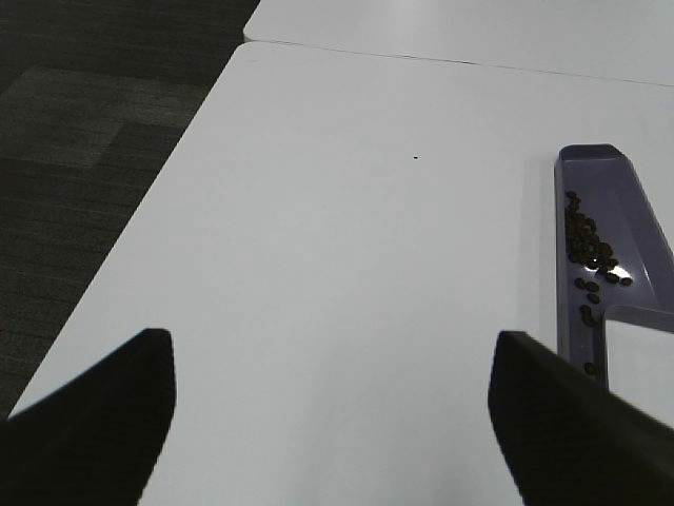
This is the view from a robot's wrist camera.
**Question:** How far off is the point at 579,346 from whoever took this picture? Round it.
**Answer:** About 41 cm.

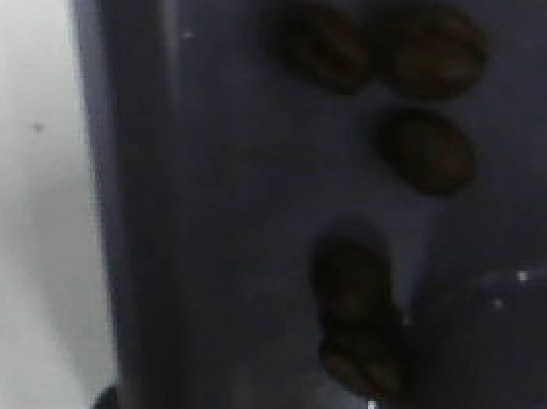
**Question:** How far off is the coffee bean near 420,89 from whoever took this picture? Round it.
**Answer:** About 10 cm.

